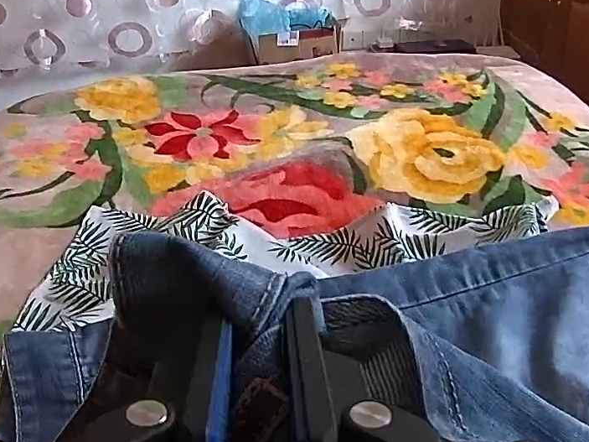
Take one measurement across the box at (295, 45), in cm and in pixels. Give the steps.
True size ≈ 30.5 cm
Endpoints: (253, 52), (340, 39)
Apparent size = √((340 − 253)² + (52 − 39)²) = 88 px
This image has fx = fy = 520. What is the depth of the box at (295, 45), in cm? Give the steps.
Distance = focal length × true size ÷ apparent size = 520 × 30.5 ÷ 88 = 180.2 cm
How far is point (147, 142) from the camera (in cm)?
97.5
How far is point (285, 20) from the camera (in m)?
1.786
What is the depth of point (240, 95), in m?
1.144
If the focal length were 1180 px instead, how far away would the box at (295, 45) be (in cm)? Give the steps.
Distance = focal length × true size ÷ apparent size = 1180 × 30.5 ÷ 88 = 409.0 cm
